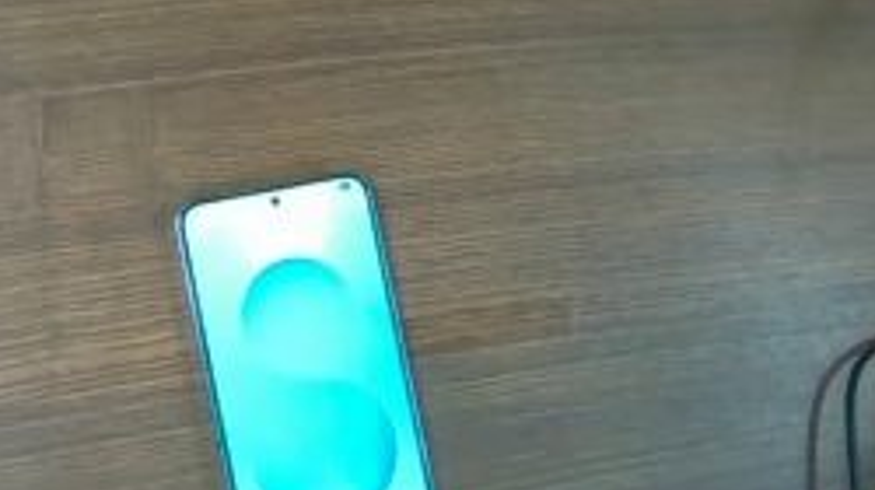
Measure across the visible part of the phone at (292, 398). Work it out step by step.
True size: about 6.8 cm
Endpoints: (216, 414), (408, 376)
Size in pixels = sqrt((408 - 216)^2 + (414 - 376)^2) = 196 px
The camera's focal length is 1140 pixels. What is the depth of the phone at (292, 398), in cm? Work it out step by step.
Distance = focal length * true size / size in pixels = 1140 * 6.8 / 196 = 39.6 cm
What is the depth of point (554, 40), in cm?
45.5
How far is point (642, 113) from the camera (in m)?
0.464
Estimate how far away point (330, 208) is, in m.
0.408
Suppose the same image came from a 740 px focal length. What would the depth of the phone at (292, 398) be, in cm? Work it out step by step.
Distance = focal length * true size / size in pixels = 740 * 6.8 / 196 = 25.7 cm
